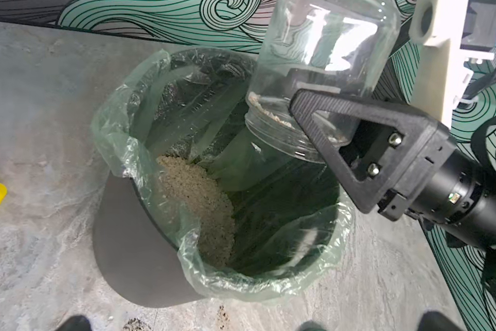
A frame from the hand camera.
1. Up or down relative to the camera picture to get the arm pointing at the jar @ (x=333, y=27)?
up
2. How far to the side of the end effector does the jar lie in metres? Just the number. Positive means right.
0.048
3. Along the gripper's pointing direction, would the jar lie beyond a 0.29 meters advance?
Nope
